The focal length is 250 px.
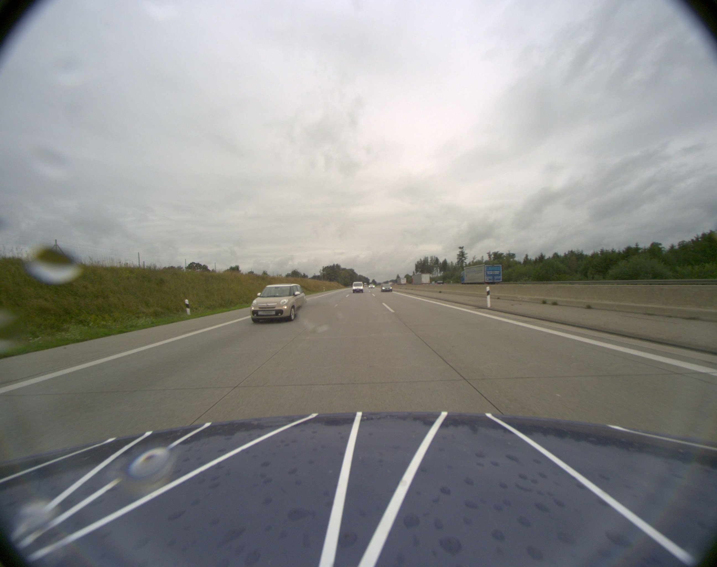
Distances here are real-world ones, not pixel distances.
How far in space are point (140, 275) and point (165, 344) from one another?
14.1 meters

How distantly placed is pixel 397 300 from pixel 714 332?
17.0 m

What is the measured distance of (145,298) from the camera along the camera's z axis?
16.0m

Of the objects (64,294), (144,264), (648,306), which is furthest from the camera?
(144,264)

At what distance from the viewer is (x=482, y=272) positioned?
38341mm

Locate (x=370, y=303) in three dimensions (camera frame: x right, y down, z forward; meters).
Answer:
(0.85, 1.37, 19.72)

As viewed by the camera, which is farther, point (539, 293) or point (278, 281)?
point (278, 281)

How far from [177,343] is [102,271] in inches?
497

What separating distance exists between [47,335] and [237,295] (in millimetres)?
16867

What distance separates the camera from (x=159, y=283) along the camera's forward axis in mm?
18498

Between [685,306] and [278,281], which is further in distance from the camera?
[278,281]

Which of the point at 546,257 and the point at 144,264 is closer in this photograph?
the point at 144,264

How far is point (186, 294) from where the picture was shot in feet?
64.8

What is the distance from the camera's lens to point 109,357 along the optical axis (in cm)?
650

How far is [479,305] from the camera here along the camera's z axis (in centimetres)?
1508

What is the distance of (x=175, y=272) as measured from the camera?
22.3 metres

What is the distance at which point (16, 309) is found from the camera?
9.98 m

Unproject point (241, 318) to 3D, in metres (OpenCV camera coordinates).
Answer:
(-6.33, 1.72, 13.42)

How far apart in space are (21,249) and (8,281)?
2472 mm

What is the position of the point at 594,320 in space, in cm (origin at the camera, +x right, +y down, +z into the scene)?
(779, 113, 834)

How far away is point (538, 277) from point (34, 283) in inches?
3196

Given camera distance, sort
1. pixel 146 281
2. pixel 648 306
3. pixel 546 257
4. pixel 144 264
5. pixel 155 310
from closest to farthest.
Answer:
pixel 648 306 → pixel 155 310 → pixel 146 281 → pixel 144 264 → pixel 546 257

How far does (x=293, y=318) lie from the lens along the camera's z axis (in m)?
11.0
